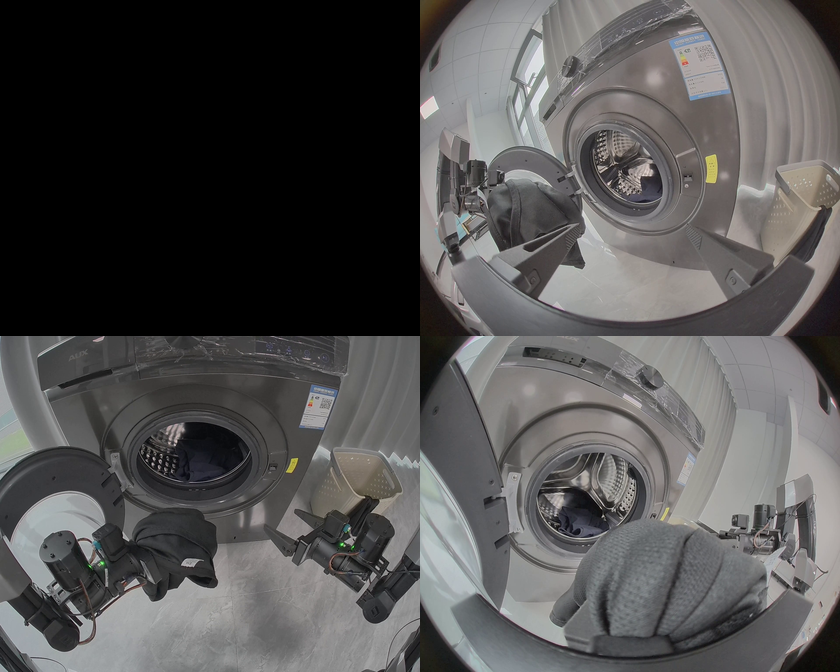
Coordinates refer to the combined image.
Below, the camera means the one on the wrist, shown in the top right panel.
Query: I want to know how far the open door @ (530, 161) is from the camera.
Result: It's roughly 321 mm from the lens.
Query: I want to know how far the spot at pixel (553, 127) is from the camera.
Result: It's roughly 355 mm from the lens.
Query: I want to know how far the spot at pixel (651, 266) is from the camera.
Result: It's roughly 422 mm from the lens.
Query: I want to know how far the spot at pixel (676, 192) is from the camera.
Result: It's roughly 238 mm from the lens.
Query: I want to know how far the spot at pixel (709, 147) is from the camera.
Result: It's roughly 164 mm from the lens.
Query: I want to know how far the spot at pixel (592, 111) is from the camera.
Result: It's roughly 256 mm from the lens.
